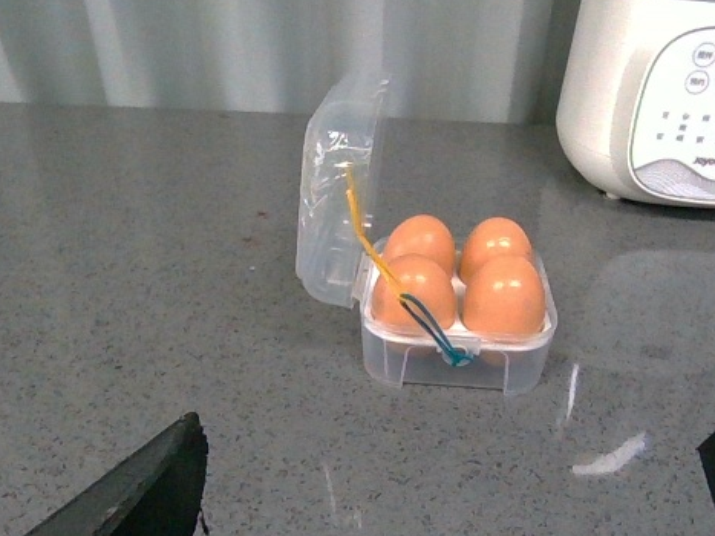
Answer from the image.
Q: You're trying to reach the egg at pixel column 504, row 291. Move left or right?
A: Right, that's it.
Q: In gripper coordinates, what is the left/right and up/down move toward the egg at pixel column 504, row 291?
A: It's 41 mm right and 70 mm down.
